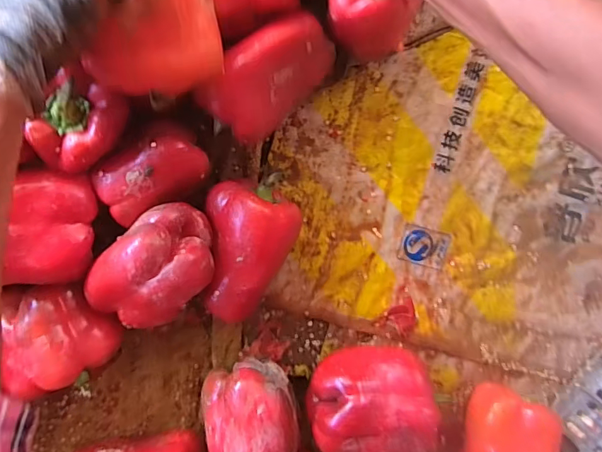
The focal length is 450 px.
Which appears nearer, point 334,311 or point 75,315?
point 75,315

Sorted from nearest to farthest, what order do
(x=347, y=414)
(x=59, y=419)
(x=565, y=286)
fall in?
(x=347, y=414) → (x=59, y=419) → (x=565, y=286)

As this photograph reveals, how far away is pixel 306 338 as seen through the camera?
0.495 m

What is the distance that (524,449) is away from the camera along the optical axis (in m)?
0.465

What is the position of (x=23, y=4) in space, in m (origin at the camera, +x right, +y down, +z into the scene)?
(-0.156, -0.125, 0.234)

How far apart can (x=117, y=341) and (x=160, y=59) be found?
256 mm

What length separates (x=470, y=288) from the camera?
505mm

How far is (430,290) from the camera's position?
0.498 metres

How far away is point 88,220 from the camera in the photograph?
1.213 feet

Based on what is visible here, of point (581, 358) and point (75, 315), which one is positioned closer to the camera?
point (75, 315)

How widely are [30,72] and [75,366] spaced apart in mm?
254

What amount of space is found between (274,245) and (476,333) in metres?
0.280

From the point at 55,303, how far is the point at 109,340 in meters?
0.057

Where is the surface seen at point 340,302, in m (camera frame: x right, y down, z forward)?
(0.041, 0.077, 0.483)

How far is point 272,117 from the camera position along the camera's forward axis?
387mm

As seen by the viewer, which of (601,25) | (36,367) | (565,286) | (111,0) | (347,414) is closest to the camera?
(601,25)

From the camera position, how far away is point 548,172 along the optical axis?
0.489m

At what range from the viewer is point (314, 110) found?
0.442 metres

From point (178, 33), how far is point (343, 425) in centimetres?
36.1

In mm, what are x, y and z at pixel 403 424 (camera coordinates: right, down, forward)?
(92, 177, 429)

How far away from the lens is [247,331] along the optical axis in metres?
0.485

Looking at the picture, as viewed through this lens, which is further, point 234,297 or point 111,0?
point 234,297

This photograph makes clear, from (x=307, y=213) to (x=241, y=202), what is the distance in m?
0.101
